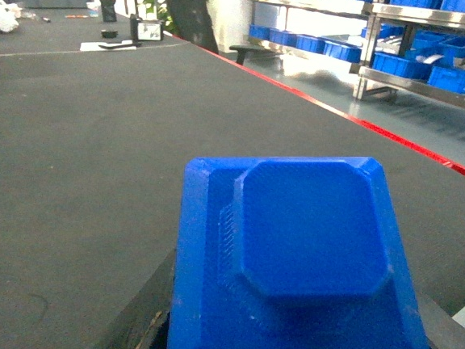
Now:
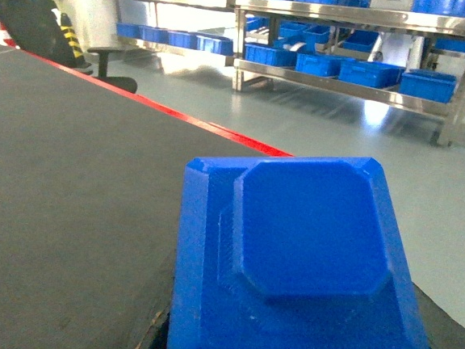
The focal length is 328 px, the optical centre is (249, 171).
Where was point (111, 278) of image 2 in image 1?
hidden
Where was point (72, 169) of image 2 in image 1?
[251, 141]
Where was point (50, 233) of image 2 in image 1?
hidden
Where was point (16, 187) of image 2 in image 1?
[213, 147]
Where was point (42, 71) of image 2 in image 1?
[210, 62]
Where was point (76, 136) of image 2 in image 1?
[247, 116]
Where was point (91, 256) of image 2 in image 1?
hidden
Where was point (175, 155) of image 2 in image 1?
[334, 143]
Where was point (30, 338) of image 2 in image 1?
hidden
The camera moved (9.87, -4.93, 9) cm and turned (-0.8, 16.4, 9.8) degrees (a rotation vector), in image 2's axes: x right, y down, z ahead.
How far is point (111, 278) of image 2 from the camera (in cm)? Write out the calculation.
Match in image 1: hidden, so can't triangulate
Estimated depth ≈ 34.2 cm
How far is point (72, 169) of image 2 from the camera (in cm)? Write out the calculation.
Match in image 1: (251, 141)
Lens distortion: small
Corrected for the turn = (251, 141) rotated by (0.8, -16.4, -9.8) degrees = (149, 143)
Disparity in x = 149 - 72 = 77 px
Pixels from centre = 149 - 249 = -100 px
Depth = (focal length × move right - pixels from centre × move ahead) / disparity = (328 × 9.87 - (-100) × 9) / 77 = (3237.36 - (-900)) / 77 = 4137.36 / 77 = 53.7 cm
